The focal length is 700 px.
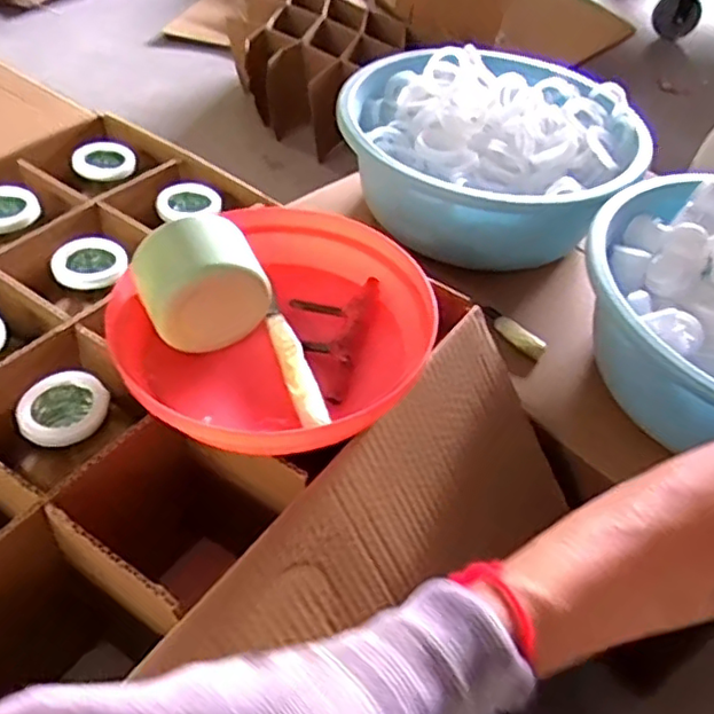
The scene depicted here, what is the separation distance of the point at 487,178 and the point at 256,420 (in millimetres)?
501

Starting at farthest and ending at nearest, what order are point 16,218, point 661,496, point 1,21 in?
point 1,21 > point 16,218 > point 661,496

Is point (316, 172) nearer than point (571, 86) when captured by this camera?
No

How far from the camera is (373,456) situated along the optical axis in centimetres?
50.6

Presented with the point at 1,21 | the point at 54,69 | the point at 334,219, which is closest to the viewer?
the point at 334,219

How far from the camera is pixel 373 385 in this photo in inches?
20.57

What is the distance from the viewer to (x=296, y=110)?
1.663 m

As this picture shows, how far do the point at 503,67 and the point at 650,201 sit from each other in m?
0.436

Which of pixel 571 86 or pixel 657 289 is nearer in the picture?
pixel 657 289

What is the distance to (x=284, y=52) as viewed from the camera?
1648 millimetres

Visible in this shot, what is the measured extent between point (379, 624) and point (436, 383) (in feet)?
1.052

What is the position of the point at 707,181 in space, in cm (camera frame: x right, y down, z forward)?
(43.7, -21.8, 85.8)

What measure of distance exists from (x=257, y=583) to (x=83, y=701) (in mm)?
240

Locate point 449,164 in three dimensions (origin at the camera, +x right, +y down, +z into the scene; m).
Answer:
(0.115, -0.238, 0.859)

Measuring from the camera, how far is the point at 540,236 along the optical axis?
0.828m

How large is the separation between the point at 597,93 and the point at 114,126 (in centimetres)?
70.2

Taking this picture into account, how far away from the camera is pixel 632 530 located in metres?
0.290

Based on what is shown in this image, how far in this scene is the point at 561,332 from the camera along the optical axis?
1.009m

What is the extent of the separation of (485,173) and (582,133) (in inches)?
7.23

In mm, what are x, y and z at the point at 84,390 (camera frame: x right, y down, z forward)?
(-196, 23, 513)

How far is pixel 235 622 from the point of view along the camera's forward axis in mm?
420

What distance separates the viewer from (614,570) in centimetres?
28.3

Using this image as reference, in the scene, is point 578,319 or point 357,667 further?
point 578,319
